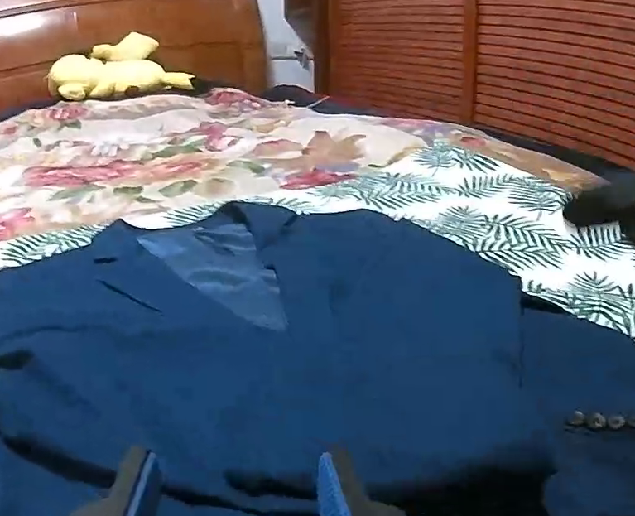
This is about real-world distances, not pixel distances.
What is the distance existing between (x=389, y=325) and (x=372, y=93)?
133.9cm

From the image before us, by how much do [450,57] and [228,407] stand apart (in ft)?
3.955

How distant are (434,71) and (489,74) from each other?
0.683 feet

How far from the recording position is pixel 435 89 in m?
1.312

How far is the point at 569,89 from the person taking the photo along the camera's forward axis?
0.942 meters

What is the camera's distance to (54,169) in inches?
36.90

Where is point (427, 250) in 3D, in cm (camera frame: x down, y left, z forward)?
(-0.9, -10.6, 48.2)

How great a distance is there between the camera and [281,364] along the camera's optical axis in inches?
12.68

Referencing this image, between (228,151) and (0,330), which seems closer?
(0,330)

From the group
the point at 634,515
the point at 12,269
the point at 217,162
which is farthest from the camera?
the point at 217,162

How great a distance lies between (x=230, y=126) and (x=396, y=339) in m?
1.034

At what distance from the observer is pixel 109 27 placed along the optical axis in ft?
5.272

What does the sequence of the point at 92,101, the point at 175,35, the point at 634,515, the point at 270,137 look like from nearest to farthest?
the point at 634,515, the point at 270,137, the point at 92,101, the point at 175,35

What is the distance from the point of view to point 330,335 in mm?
363

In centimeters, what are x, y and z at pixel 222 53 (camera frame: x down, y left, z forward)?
(-80.3, 34.1, 184.6)

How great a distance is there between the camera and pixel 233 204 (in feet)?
1.855

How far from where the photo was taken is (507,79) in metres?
1.085

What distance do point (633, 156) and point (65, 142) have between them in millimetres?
1316

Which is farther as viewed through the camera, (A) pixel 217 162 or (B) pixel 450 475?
(A) pixel 217 162

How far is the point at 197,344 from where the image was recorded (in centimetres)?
33.3

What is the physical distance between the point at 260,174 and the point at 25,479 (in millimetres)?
664

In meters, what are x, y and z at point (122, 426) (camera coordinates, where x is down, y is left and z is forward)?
(0.084, 0.098, 0.235)
